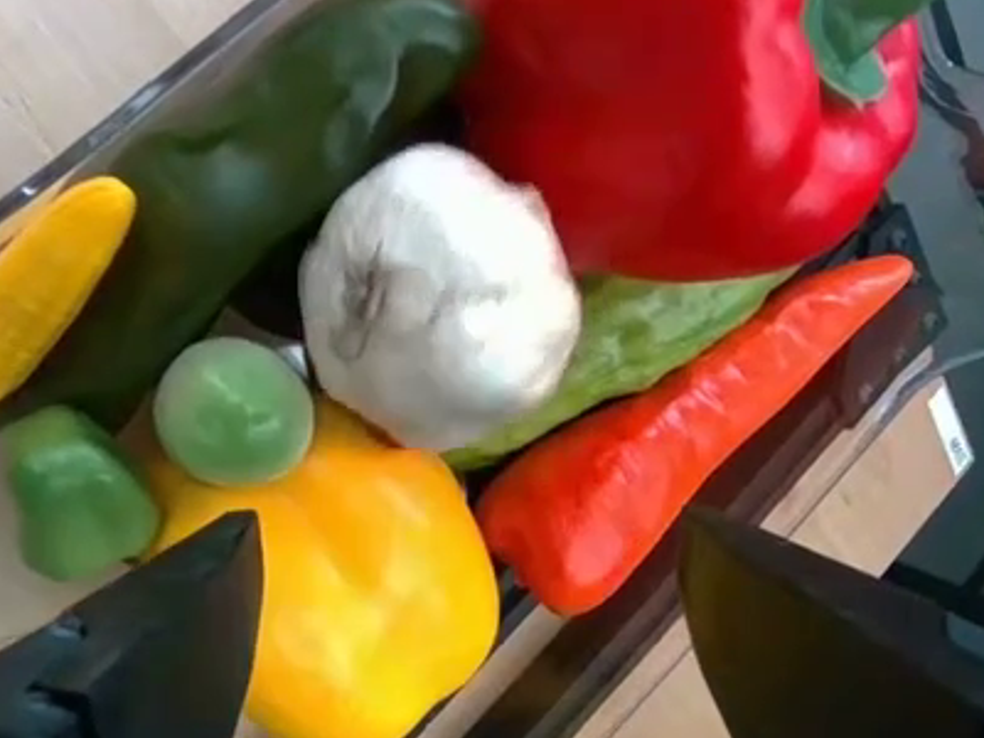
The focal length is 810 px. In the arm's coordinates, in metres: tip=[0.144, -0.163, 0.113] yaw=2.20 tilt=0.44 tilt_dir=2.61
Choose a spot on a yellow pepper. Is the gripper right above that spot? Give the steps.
Yellow pepper: pixel (335, 589)
Going straight down, the gripper lands at: (320, 463)
Offset right in the picture ≈ 0.002 m
Offset up in the picture ≈ -0.025 m
Picture right, in the arm's axes = (cos(yaw), sin(yaw)) = (cos(2.20), sin(2.20)) = (-0.589, 0.808)
Picture up, in the arm's axes = (-sin(yaw), cos(yaw)) = (-0.808, -0.589)
Move = offset right × picture right + offset up × picture up = 0.002 × (-0.589, 0.808) + (-0.025) × (-0.808, -0.589) = (0.019, 0.016) m
Target = tip + move = (0.144, -0.163) + (0.019, 0.016) = (0.163, -0.147) m
Length of the move = √(0.019² + 0.016²) = 0.025 m
Lined up (within 0.02 m)? 0.025 ≥ 0.02, so no
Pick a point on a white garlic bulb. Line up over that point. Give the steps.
White garlic bulb: pixel (436, 296)
Going straight down, the gripper lands at: (320, 463)
Offset right in the picture ≈ 0.007 m
Offset up in the picture ≈ 0.035 m
Picture right, in the arm's axes = (cos(yaw), sin(yaw)) = (cos(2.20), sin(2.20)) = (-0.589, 0.808)
Picture up, in the arm's axes = (-sin(yaw), cos(yaw)) = (-0.808, -0.589)
Move = offset right × picture right + offset up × picture up = 0.007 × (-0.589, 0.808) + 0.035 × (-0.808, -0.589) = (-0.032, -0.015) m
Target = tip + move = (0.144, -0.163) + (-0.032, -0.015) = (0.112, -0.178) m
Length of the move = √((-0.032)² + (-0.015)²) = 0.035 m
Lined up before the move (within 0.02 m)? 0.035 ≥ 0.02, so no
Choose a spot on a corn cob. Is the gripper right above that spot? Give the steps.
Corn cob: pixel (33, 296)
Going straight down, the gripper lands at: (320, 463)
Offset right in the picture ≈ -0.050 m
Offset up in the picture ≈ 0.034 m
Picture right, in the arm's axes = (cos(yaw), sin(yaw)) = (cos(2.20), sin(2.20)) = (-0.589, 0.808)
Picture up, in the arm's axes = (-sin(yaw), cos(yaw)) = (-0.808, -0.589)
Move = offset right × picture right + offset up × picture up = -0.050 × (-0.589, 0.808) + 0.034 × (-0.808, -0.589) = (0.002, -0.060) m
Target = tip + move = (0.144, -0.163) + (0.002, -0.060) = (0.146, -0.223) m
Length of the move = √(0.002² + (-0.060)²) = 0.060 m
Lined up (within 0.02 m)? 0.060 ≥ 0.02, so no
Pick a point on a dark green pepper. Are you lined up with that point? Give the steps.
Dark green pepper: pixel (237, 175)
Going straight down, the gripper lands at: (320, 463)
Offset right in the picture ≈ -0.020 m
Offset up in the picture ≈ 0.053 m
Picture right, in the arm's axes = (cos(yaw), sin(yaw)) = (cos(2.20), sin(2.20)) = (-0.589, 0.808)
Picture up, in the arm's axes = (-sin(yaw), cos(yaw)) = (-0.808, -0.589)
Move = offset right × picture right + offset up × picture up = -0.020 × (-0.589, 0.808) + 0.053 × (-0.808, -0.589) = (-0.031, -0.047) m
Target = tip + move = (0.144, -0.163) + (-0.031, -0.047) = (0.113, -0.210) m
Length of the move = √((-0.031)² + (-0.047)²) = 0.056 m
Lined up (within 0.02 m)? 0.056 ≥ 0.02, so no
